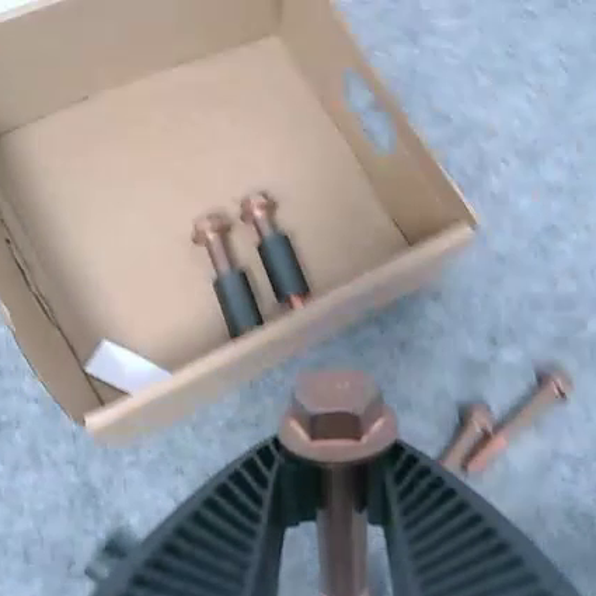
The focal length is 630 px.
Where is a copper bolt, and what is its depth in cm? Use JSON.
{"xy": [553, 384], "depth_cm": 33.8}
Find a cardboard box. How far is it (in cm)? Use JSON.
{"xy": [91, 125], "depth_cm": 34.2}
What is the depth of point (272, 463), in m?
0.117
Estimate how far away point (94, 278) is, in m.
0.321
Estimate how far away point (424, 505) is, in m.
0.102
